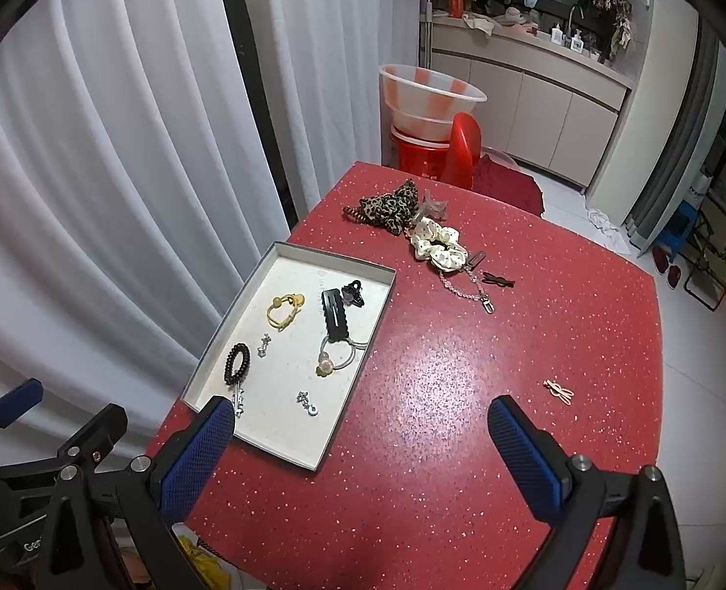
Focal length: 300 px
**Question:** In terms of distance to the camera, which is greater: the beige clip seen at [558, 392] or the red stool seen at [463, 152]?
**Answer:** the red stool

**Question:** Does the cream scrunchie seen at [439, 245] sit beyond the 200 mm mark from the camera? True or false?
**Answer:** true

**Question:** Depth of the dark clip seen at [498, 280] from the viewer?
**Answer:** 450 mm

